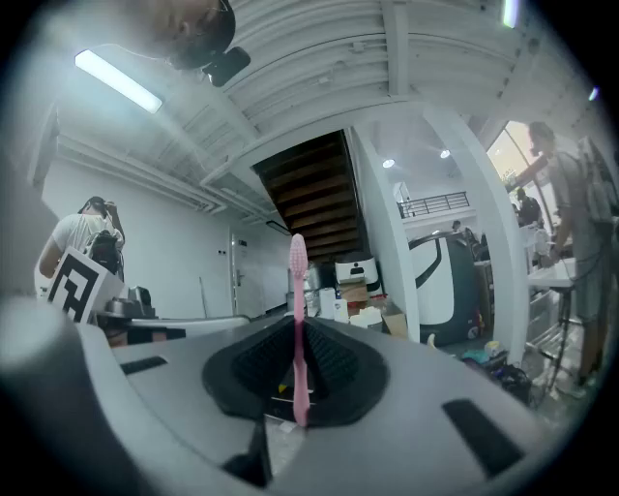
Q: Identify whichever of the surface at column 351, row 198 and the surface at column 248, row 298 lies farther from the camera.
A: the surface at column 248, row 298
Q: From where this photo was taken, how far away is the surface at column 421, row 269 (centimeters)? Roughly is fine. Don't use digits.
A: one hundred ten centimetres
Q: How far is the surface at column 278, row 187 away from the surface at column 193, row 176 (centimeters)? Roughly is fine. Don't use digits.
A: one hundred thirty-six centimetres
